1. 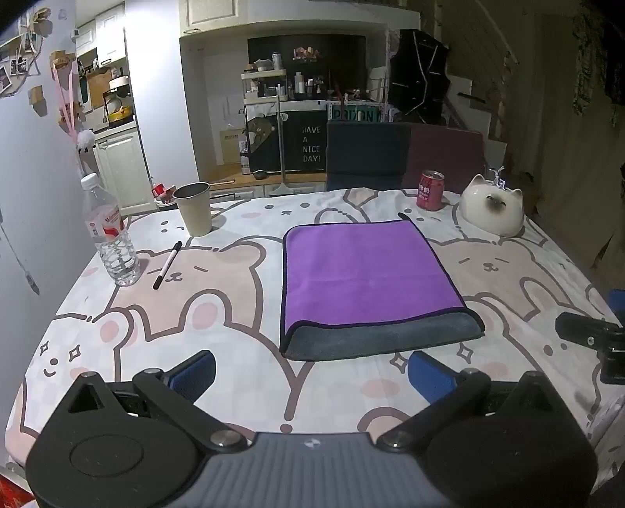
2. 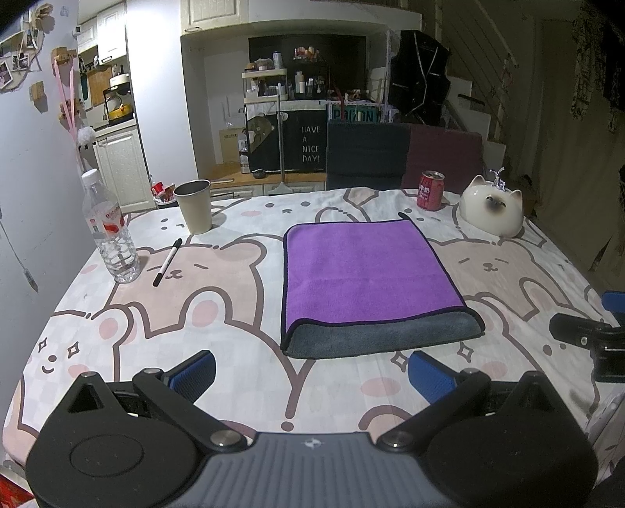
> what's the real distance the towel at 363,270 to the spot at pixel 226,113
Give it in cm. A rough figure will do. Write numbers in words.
Two hundred forty-one centimetres.
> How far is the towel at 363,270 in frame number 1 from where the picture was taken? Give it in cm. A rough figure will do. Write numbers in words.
Fifty centimetres.
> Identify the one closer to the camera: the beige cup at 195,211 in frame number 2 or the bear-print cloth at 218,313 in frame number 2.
The bear-print cloth.
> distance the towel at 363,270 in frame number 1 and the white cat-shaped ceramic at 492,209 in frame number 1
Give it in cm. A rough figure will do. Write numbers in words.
Thirty-seven centimetres.
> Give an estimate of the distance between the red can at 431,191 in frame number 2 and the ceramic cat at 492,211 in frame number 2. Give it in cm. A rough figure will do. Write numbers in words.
Sixteen centimetres.
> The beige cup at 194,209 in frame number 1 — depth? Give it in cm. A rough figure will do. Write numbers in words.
Fifty-six centimetres.
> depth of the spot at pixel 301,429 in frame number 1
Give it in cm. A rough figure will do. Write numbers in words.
Thirty centimetres.
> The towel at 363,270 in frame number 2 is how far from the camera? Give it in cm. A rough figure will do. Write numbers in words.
Fifty centimetres.
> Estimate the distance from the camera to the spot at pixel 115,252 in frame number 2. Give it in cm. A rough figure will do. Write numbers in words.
Forty-three centimetres.
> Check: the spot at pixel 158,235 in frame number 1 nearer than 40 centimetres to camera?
No.
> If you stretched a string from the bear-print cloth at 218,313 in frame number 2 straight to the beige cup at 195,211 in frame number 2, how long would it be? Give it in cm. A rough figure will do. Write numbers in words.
Twenty-six centimetres.
